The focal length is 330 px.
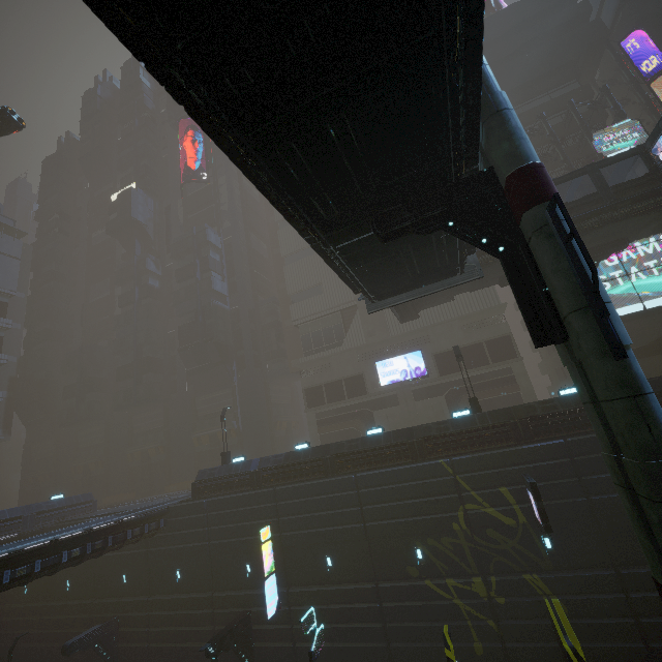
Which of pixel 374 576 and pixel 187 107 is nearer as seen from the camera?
pixel 187 107

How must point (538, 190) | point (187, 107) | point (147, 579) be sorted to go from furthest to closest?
1. point (147, 579)
2. point (538, 190)
3. point (187, 107)

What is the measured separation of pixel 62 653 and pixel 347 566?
20.2 metres

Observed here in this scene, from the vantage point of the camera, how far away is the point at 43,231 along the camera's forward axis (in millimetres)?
66750

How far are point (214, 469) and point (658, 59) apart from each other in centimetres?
5408

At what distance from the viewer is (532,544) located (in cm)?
1719

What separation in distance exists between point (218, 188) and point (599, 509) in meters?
59.9

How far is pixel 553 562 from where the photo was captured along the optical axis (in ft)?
54.8

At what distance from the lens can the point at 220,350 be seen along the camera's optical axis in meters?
44.0

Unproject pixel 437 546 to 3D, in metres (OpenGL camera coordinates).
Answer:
(6.01, -12.22, -18.75)

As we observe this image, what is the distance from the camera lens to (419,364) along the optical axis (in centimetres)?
3588

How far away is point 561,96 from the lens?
110 ft

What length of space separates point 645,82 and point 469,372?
30846 millimetres

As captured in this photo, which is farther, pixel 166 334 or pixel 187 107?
pixel 166 334

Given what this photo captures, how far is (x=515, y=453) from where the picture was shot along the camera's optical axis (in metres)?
18.2

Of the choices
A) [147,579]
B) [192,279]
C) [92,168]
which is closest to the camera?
[147,579]

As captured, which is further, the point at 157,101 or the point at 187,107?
the point at 157,101

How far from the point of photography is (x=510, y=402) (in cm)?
3203

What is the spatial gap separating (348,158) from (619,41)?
43.4 metres

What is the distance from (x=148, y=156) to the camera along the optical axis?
60156 mm

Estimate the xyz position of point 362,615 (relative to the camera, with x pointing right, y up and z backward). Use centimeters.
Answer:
(182, -1648, -1914)

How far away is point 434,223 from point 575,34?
42364mm

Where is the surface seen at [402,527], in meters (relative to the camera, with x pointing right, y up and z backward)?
(4.22, -11.51, -19.44)
